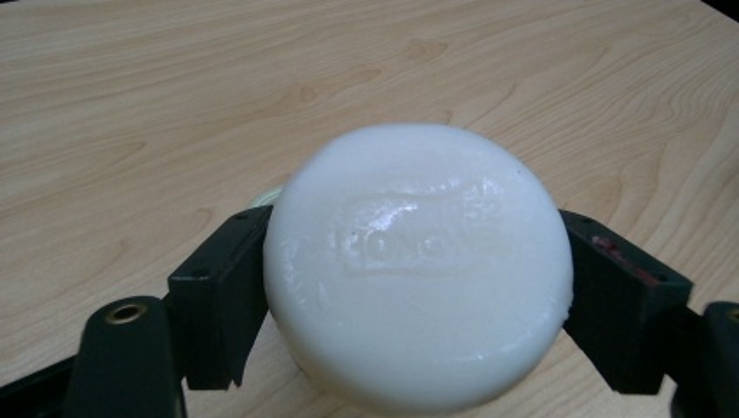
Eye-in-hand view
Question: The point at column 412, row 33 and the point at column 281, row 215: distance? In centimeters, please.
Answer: They're about 27 centimeters apart.

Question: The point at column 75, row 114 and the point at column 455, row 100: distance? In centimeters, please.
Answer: They're about 24 centimeters apart.

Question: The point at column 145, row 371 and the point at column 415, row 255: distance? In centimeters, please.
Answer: They're about 5 centimeters apart.

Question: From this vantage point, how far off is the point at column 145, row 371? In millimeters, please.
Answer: 51 millimeters or so.

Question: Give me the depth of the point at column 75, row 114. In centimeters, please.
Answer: The point at column 75, row 114 sits about 23 centimeters away.

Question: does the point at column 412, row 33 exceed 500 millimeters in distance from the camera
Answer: no

